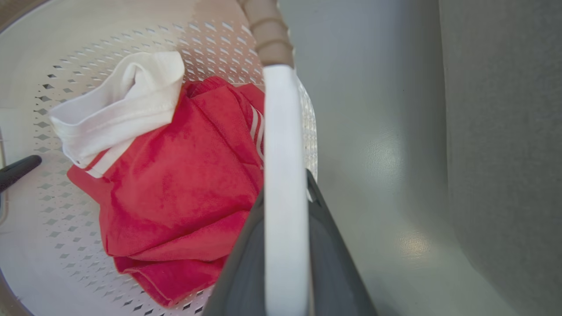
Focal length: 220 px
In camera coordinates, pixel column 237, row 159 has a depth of 0.152m.
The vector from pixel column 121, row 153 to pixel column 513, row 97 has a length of 0.286m.
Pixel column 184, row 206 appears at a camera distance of 0.156m.
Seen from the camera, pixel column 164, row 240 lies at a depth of 0.157m.
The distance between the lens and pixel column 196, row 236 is 0.152m.
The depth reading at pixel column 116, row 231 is 0.162m.
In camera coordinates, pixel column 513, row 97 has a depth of 0.142m.
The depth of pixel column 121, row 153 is 0.160m.
